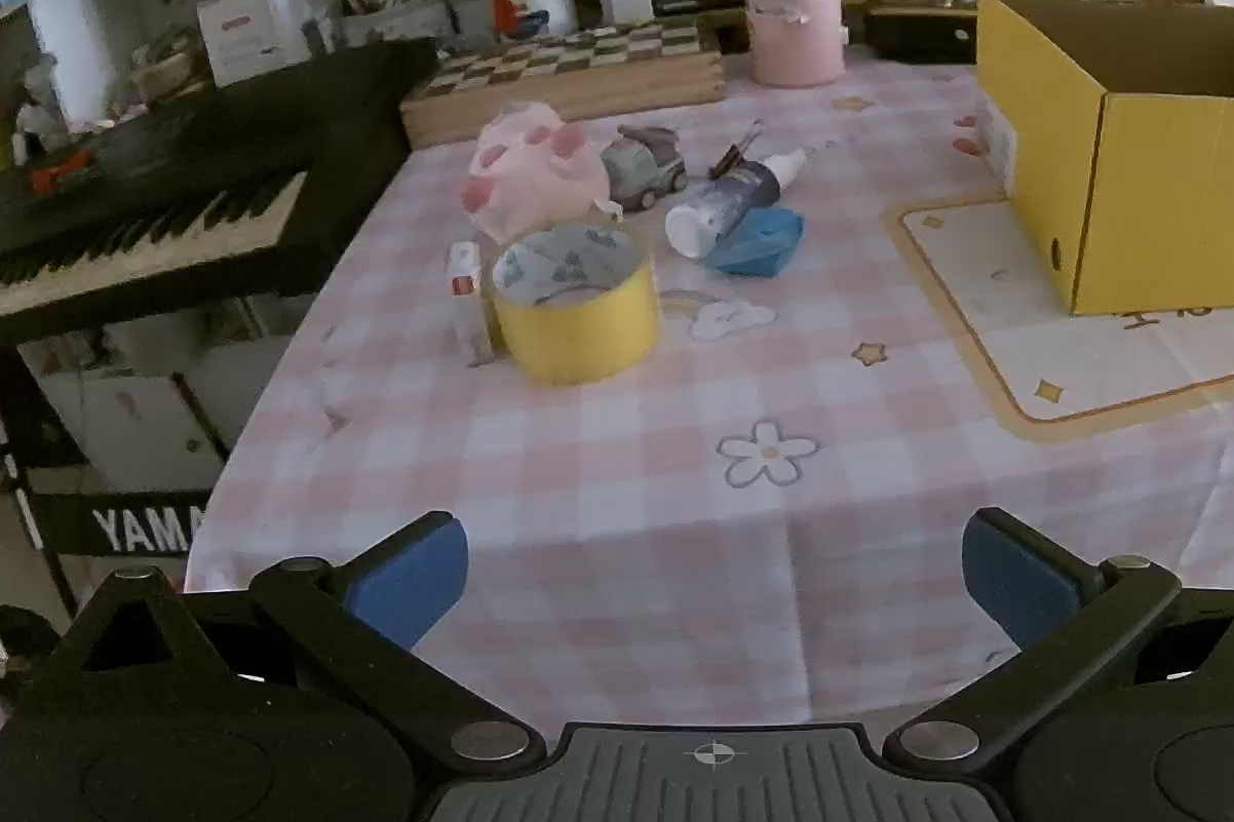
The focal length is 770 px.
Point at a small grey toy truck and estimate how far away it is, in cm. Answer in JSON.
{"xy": [644, 165], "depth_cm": 47.7}
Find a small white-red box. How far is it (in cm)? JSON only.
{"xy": [466, 302], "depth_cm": 35.5}
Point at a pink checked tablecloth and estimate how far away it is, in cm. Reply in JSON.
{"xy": [716, 548], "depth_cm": 28.8}
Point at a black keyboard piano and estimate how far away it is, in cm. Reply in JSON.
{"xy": [100, 230], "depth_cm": 59.0}
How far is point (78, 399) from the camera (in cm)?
100.5
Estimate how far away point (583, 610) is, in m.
0.304
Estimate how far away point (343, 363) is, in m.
0.388
